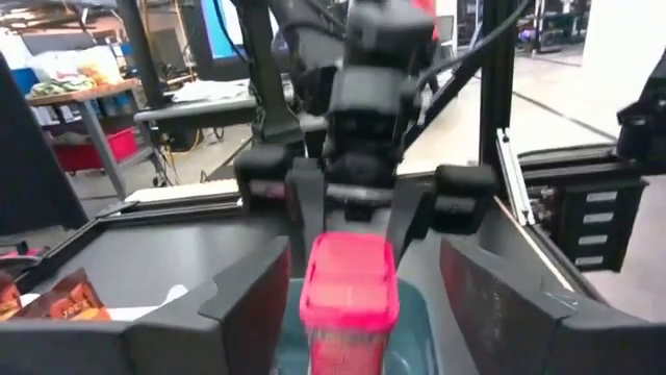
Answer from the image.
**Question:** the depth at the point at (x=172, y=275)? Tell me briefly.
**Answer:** The point at (x=172, y=275) sits 47.4 centimeters from the camera.

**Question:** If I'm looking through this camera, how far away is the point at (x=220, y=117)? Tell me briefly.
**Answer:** From where the picture was taken, the point at (x=220, y=117) is about 93.5 centimeters away.

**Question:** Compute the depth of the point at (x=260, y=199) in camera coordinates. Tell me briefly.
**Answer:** The point at (x=260, y=199) appears at a camera distance of 26.7 centimeters.

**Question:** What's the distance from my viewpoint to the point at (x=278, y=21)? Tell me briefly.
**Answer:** The camera is separated from the point at (x=278, y=21) by 37.3 centimeters.

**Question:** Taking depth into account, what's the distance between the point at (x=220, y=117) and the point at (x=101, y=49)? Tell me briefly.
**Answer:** Between the point at (x=220, y=117) and the point at (x=101, y=49), the distance is 250.5 centimeters.

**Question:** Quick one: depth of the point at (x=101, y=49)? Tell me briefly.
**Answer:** The estimated depth of the point at (x=101, y=49) from the camera is 266.8 centimeters.

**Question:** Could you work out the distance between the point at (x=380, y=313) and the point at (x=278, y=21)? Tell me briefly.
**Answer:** Straight-line distance, the point at (x=380, y=313) to the point at (x=278, y=21): 34.8 centimeters.

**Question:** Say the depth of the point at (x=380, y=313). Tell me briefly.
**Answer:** The point at (x=380, y=313) lies at roughly 13.0 centimeters from the camera.

